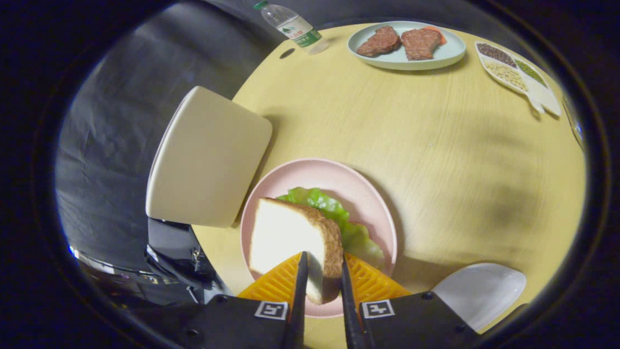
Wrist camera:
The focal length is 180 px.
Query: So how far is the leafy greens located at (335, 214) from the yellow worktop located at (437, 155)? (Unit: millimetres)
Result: Close to 126 mm.
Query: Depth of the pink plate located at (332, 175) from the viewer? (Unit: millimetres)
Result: I'd say 190 mm.
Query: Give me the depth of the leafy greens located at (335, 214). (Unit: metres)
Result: I'd estimate 0.174 m.
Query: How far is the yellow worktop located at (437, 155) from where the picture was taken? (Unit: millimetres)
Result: Looks like 150 mm.
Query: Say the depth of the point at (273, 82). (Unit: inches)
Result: It's 15.7 in away.
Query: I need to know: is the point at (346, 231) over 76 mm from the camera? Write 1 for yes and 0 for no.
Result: 1
